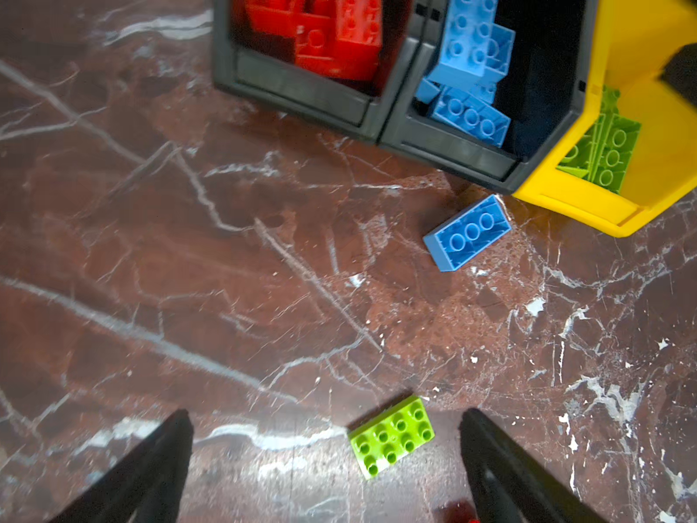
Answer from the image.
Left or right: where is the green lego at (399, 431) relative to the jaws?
right

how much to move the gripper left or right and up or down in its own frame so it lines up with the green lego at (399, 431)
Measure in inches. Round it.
2 inches right; 5 inches down

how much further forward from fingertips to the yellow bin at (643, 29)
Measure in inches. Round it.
approximately 10 inches

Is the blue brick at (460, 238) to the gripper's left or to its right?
right

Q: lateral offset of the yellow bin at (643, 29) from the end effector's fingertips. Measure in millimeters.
275 millimeters right

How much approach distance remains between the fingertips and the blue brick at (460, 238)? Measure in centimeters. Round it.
approximately 16 centimeters

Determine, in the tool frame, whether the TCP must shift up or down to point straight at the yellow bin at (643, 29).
up

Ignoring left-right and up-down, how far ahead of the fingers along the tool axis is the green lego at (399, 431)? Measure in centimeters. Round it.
approximately 8 centimeters

